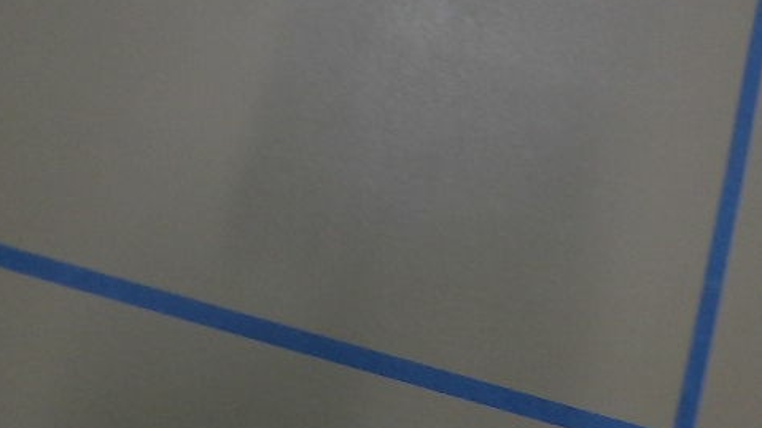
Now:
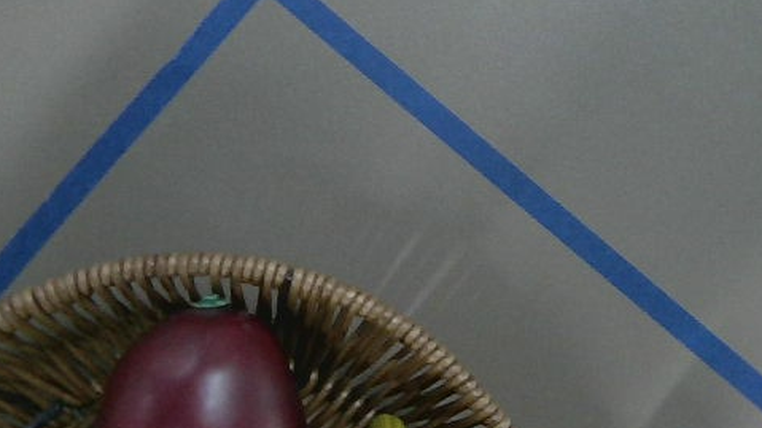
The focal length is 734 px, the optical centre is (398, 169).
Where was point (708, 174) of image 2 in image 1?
out of view
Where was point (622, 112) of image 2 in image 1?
out of view
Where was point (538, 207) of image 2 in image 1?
out of view
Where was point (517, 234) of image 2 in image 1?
out of view
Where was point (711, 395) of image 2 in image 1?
out of view
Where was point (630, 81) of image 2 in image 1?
out of view
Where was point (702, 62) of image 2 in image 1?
out of view
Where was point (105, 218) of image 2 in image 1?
out of view
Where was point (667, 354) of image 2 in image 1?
out of view
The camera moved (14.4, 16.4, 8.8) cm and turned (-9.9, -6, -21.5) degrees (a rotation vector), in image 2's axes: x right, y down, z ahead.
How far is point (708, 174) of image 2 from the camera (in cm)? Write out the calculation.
Match in image 1: out of view, so can't triangulate
Estimated depth ≈ 26.9 cm
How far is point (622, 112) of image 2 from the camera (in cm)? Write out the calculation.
Match in image 1: out of view, so can't triangulate
Estimated depth ≈ 26.8 cm
